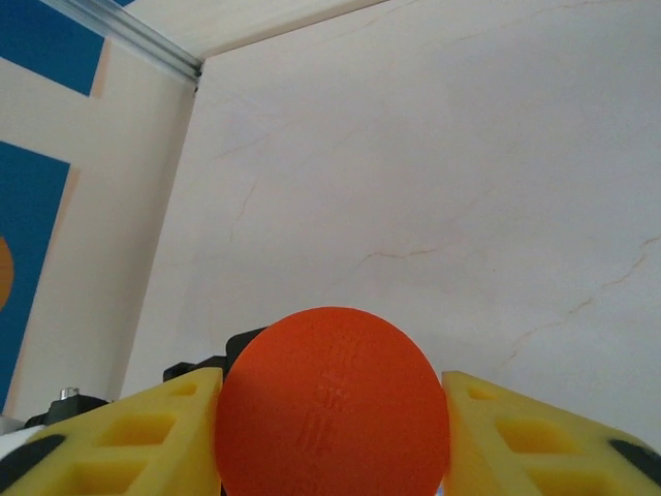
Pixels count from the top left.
- How far is the point at (392,229) from me, looking through this camera?
- 39.7 cm
- In three-dimensional space, how far apart are the point at (23,399) and the point at (360,367)?
- 70.7 cm
- Give an estimate of the distance between the point at (392,229) and the point at (503,314).
- 12.9 cm
- Is the point at (65,106) or the point at (503,314) the nearer one?
- the point at (503,314)
- What is the distance between the camera and the point at (218,140)?
- 61.4 cm
- Camera-to-point at (360,367) range?
- 8.4 cm
- Work out how far the point at (23,399) is from the camera's viewpoint.
- 58.9 cm
